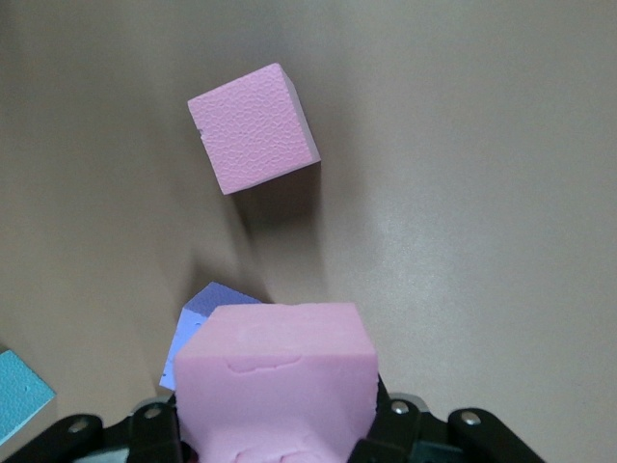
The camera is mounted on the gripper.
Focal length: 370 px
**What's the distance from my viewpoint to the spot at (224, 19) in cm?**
26.9 cm

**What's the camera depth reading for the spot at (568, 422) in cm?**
29.6 cm

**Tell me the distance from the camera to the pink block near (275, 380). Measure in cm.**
10.6 cm

